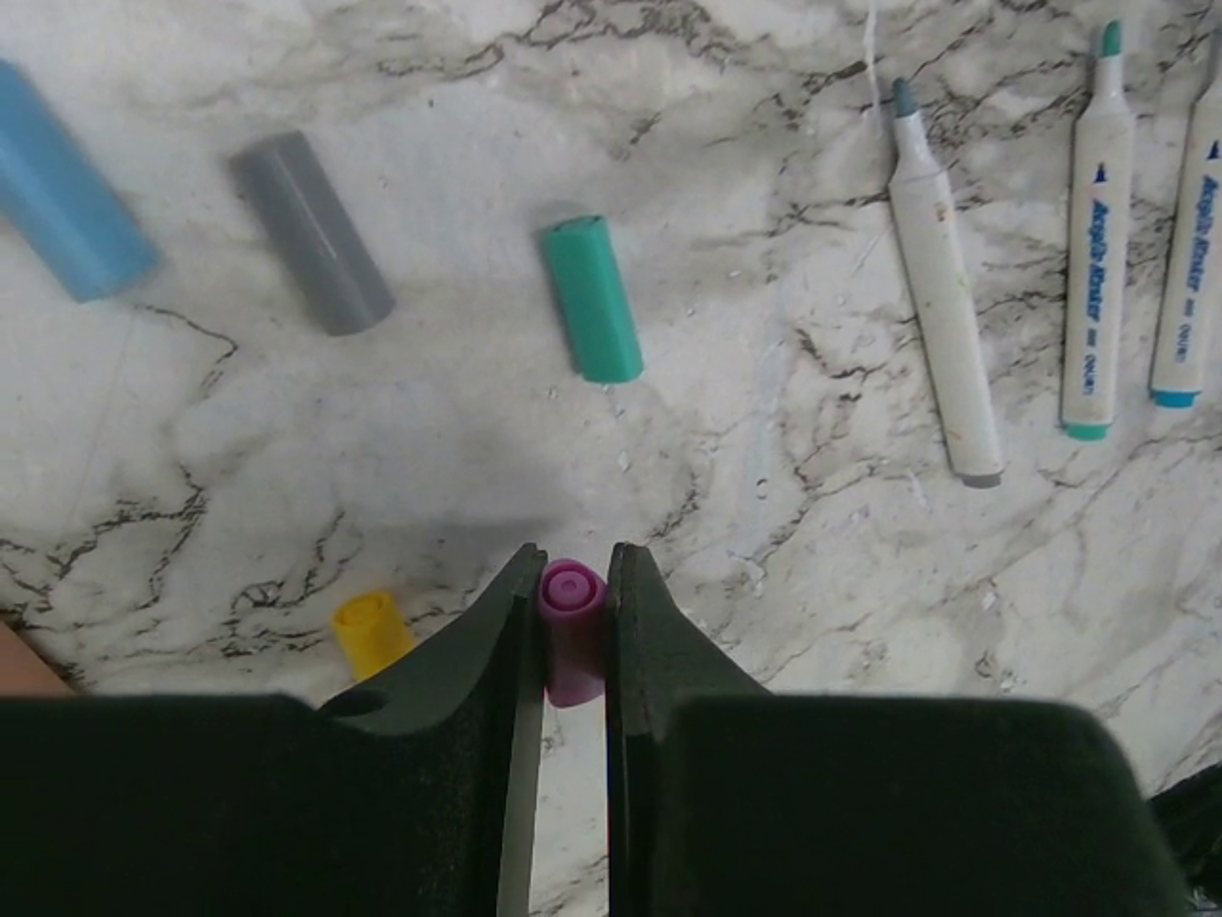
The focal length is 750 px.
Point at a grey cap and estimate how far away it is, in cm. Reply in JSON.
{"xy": [310, 230], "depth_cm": 11.7}
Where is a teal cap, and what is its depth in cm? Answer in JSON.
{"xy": [589, 295], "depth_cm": 14.1}
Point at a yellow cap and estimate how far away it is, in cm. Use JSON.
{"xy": [367, 633], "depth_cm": 14.6}
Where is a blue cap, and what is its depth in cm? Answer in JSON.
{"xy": [67, 182], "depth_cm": 10.1}
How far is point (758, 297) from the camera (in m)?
0.166
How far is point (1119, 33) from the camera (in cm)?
17.8
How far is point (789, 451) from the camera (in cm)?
18.5
